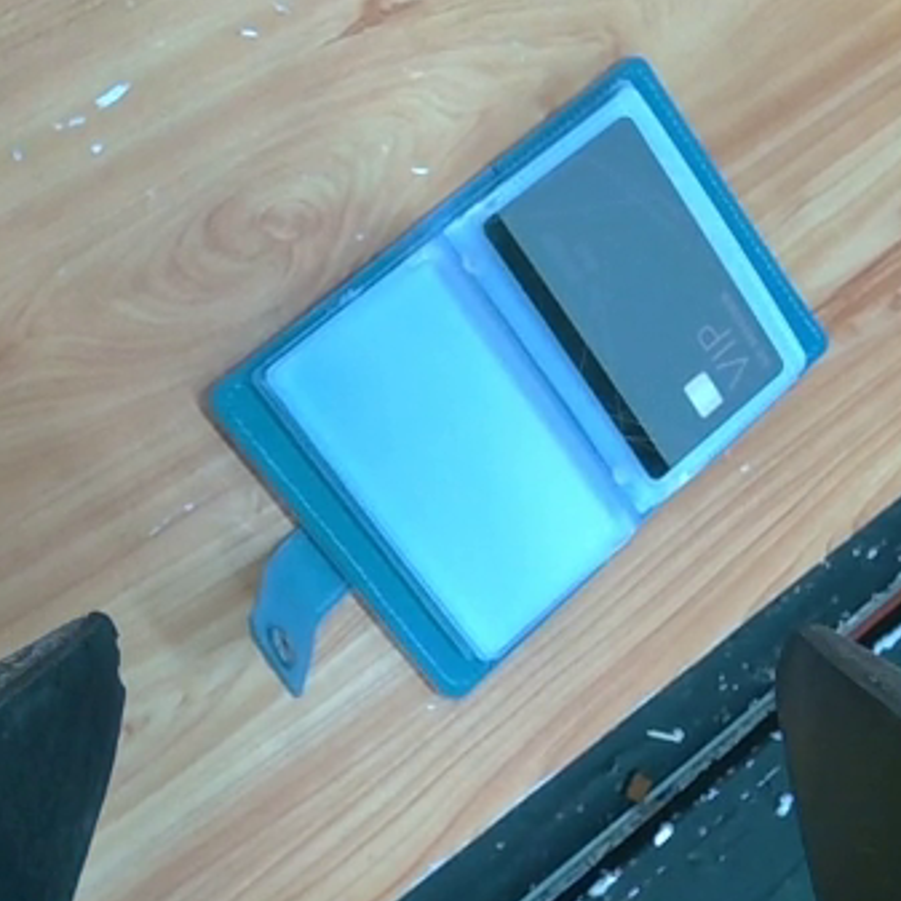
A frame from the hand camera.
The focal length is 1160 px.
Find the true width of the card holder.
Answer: 4.0 inches.
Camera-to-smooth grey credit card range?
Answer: 12.2 inches.
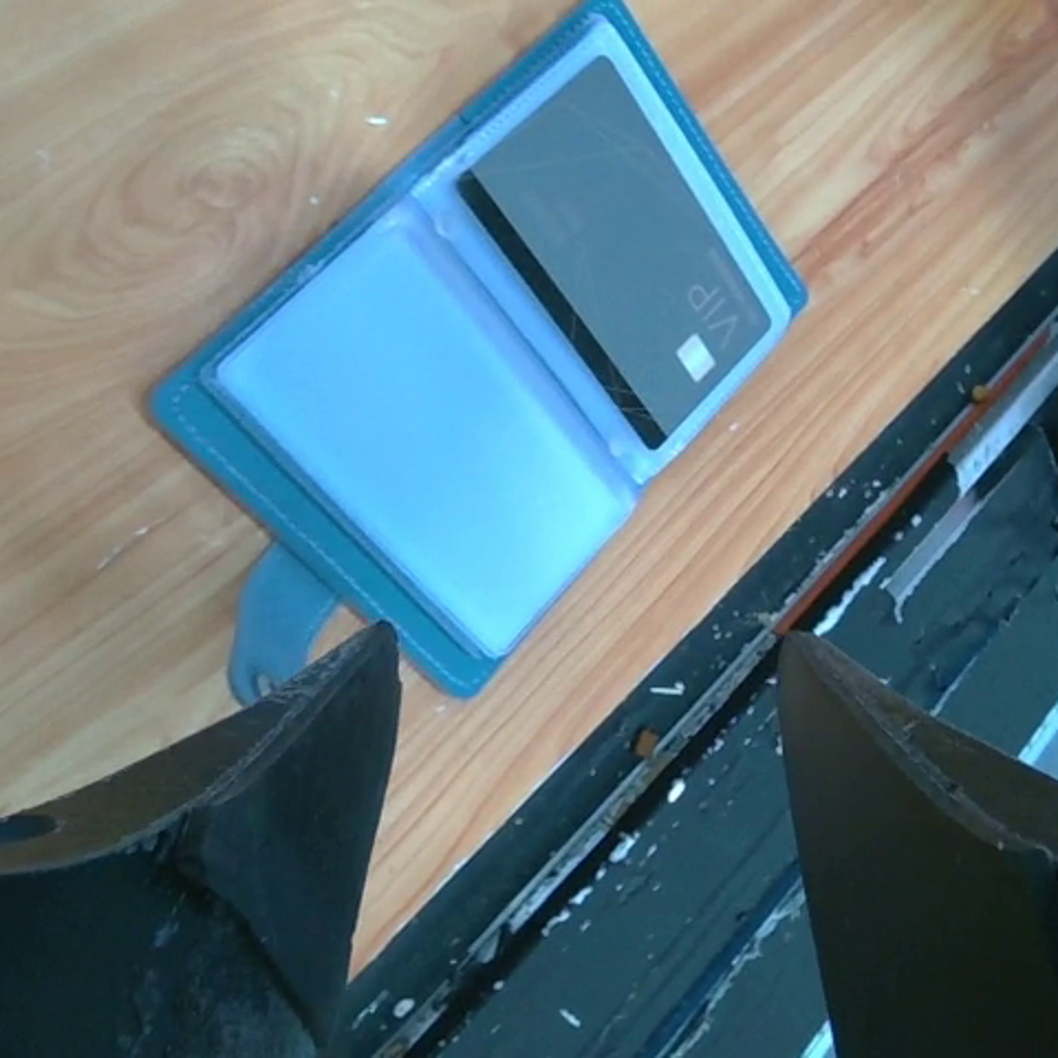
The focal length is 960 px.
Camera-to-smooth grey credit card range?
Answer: 9.2 inches.
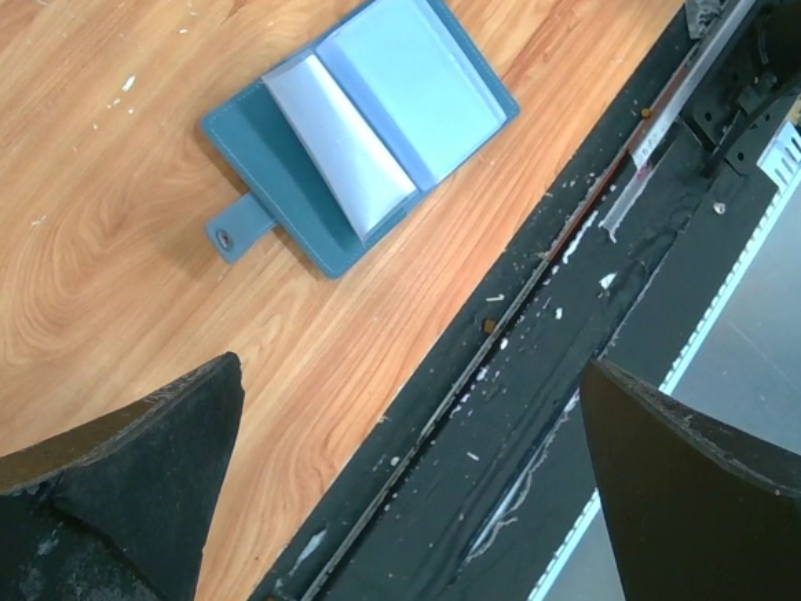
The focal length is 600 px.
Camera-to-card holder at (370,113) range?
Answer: 12.7 inches.
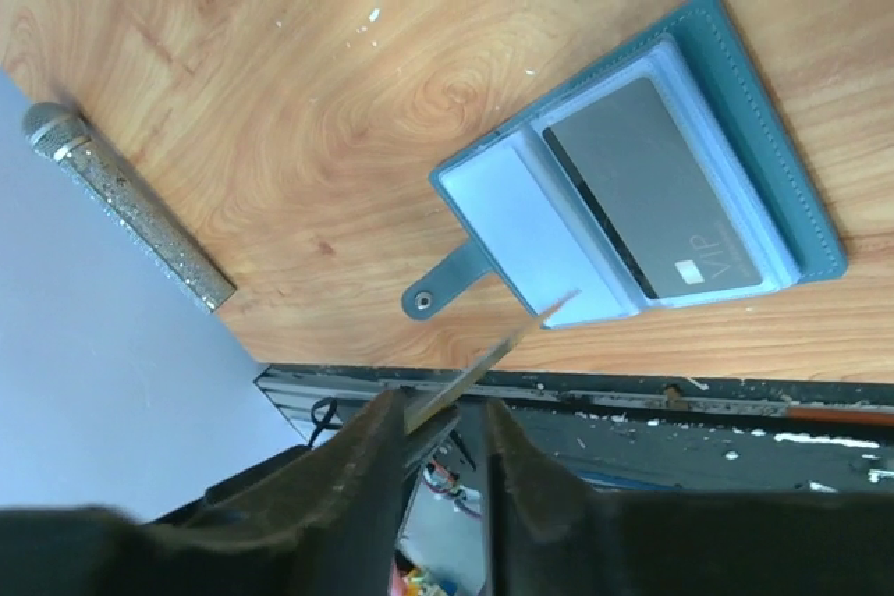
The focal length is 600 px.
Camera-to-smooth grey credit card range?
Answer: 8.3 inches.
